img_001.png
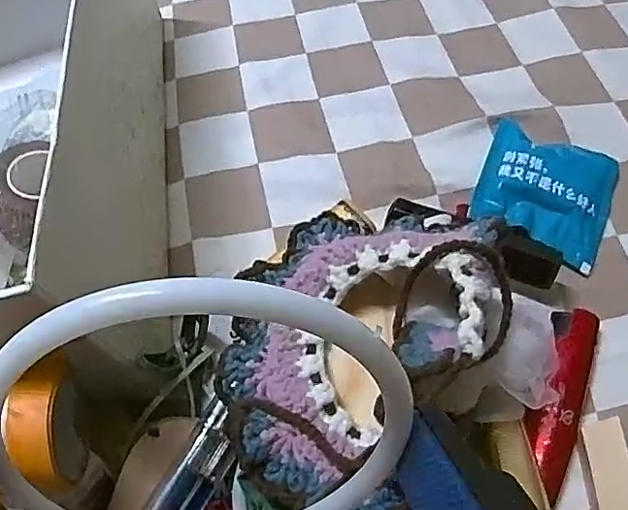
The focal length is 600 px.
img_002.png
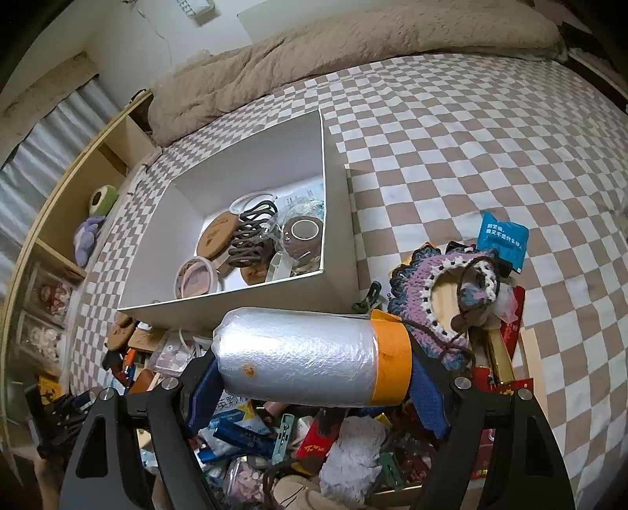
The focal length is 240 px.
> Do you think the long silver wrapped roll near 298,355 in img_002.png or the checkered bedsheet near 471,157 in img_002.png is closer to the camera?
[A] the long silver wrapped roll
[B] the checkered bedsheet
[A]
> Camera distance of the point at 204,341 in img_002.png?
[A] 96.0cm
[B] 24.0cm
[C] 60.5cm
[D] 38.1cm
[B]
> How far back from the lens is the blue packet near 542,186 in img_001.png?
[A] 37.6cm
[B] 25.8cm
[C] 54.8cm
[B]
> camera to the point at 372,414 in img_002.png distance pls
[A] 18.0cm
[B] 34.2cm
[A]
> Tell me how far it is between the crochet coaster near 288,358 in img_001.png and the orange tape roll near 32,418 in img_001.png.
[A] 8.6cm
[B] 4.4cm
[A]
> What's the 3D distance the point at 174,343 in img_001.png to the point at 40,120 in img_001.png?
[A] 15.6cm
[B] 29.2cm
[A]
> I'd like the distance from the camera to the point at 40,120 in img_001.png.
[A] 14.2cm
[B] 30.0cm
[B]
